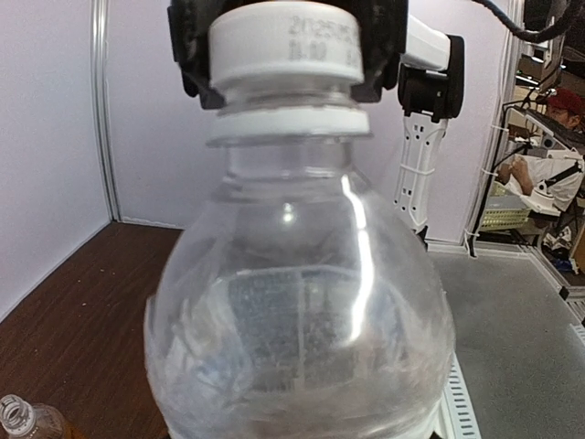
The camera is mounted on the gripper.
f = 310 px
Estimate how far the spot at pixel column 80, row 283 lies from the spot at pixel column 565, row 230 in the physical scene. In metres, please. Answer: approximately 3.69m
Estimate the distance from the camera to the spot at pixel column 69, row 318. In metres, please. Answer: approximately 0.43m
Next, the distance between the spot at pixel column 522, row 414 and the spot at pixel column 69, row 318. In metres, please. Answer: approximately 0.76m
